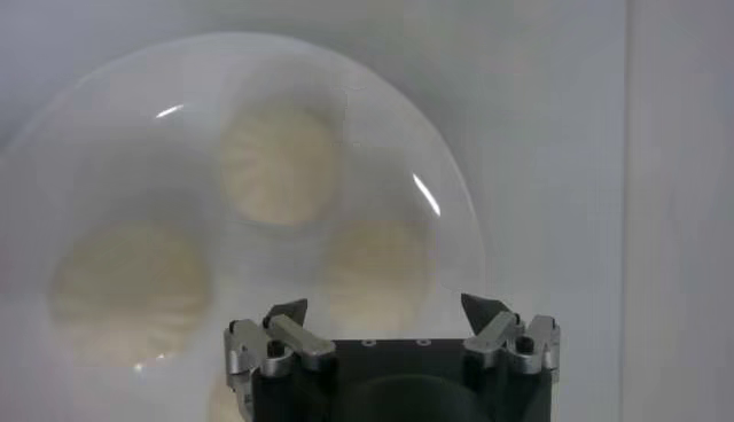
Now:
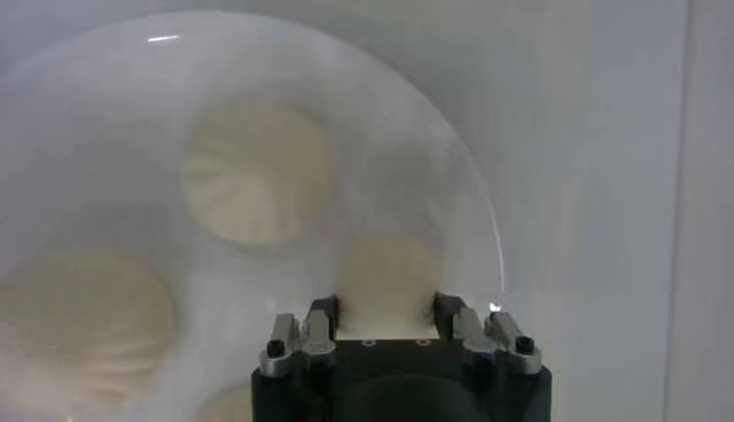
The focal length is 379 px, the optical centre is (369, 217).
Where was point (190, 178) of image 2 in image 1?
[222, 167]
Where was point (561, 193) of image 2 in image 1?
[526, 191]
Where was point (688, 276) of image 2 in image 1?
[632, 265]
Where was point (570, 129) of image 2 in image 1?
[533, 138]
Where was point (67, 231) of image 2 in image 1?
[120, 207]
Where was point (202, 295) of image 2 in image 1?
[228, 266]
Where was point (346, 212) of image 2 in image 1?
[349, 201]
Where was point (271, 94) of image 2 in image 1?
[291, 101]
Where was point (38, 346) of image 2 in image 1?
[93, 303]
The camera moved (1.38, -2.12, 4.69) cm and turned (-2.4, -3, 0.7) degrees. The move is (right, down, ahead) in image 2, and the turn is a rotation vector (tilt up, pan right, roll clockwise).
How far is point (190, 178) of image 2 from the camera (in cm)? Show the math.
Match in image 1: (222, 167)
Lens distortion: small
Corrected for the turn = (222, 167) rotated by (2.4, 3, -0.7) degrees = (243, 154)
Shift in x = 243 − 190 = 53 px
Pixels from centre = 243 − 369 = -126 px
Depth = (focal length × move right − pixels from centre × move ahead) / shift = (379 × 1.38 − (-126) × 4.69) / 53 = (523.02 − (-590.94)) / 53 = 1113.96 / 53 = 21.0 cm
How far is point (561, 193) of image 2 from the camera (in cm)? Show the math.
Match in image 1: (526, 191)
Lens distortion: small
Corrected for the turn = (526, 191) rotated by (2.4, 3, -0.7) degrees = (550, 172)
Shift in y = 172 − 193 = -21 px
Pixels from centre = 172 − 217 = -45 px
Depth = (focal length × move down − pixels from centre × move ahead) / shift = (379 × (-2.12) − (-45) × 4.69) / (-21) = (-803.48 − (-211.05)) / (-21) = -592.43 / (-21) = 28.2 cm
